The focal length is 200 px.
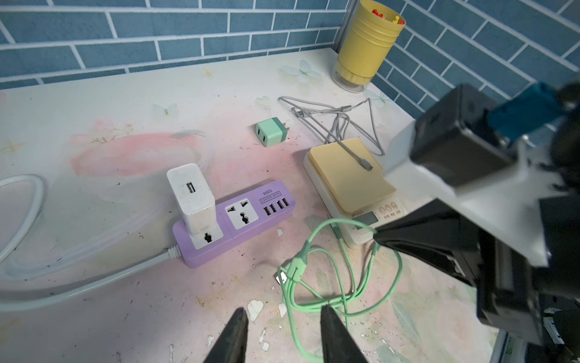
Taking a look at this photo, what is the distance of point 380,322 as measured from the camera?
0.269 metres

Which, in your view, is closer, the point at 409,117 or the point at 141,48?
the point at 141,48

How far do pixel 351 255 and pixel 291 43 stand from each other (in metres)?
0.570

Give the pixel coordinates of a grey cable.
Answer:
(339, 125)

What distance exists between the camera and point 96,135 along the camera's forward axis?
0.987 ft

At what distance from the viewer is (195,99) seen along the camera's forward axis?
391 mm

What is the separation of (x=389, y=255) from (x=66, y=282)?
0.409m

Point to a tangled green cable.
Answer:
(314,251)

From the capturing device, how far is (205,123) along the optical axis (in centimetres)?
36.7

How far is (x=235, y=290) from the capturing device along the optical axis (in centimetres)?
24.4

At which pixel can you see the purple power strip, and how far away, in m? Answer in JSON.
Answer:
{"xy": [248, 217], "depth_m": 0.263}

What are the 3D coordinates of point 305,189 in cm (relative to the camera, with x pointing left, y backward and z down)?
(-3.7, -34.8, -0.7)

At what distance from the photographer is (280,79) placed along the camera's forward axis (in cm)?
50.3

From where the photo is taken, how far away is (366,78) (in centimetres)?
53.5

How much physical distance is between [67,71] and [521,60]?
88.4cm

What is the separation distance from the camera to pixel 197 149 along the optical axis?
1.093ft

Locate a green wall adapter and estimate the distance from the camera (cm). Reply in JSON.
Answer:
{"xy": [271, 131], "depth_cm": 36.2}

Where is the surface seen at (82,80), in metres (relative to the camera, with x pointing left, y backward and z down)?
(0.343, -0.348, -0.184)

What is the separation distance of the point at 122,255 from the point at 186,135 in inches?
7.58

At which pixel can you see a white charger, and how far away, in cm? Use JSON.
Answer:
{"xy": [191, 192], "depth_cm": 20.5}

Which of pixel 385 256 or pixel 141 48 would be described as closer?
pixel 385 256

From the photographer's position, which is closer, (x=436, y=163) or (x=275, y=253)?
(x=436, y=163)
